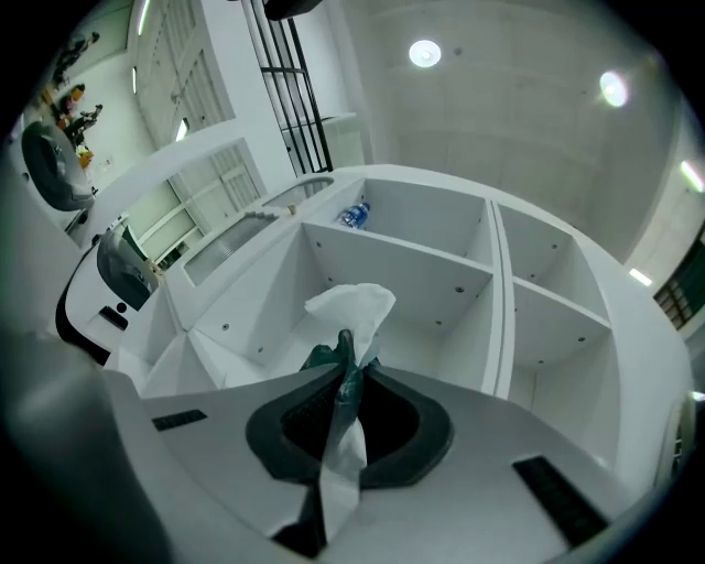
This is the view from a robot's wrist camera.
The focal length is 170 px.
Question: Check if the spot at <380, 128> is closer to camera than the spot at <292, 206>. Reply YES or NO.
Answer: NO

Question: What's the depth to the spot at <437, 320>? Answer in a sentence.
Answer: From the look of it, the spot at <437, 320> is 0.35 m from the camera.

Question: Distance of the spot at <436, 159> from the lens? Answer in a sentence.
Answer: Along the camera's viewing axis, the spot at <436, 159> is 2.35 m out.

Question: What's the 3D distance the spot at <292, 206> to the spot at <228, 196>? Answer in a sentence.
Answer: The spot at <228, 196> lies at a distance from the spot at <292, 206> of about 2.93 m.

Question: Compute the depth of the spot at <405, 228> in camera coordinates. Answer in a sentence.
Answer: The depth of the spot at <405, 228> is 0.57 m.

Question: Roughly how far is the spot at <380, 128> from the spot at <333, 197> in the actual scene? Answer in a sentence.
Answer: The actual distance between the spot at <380, 128> and the spot at <333, 197> is close to 3.24 m.

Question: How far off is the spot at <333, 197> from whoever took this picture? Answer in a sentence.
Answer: The scene depth at the spot at <333, 197> is 0.43 m.

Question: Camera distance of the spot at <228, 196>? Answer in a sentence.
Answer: The spot at <228, 196> has a depth from the camera of 2.20 m.

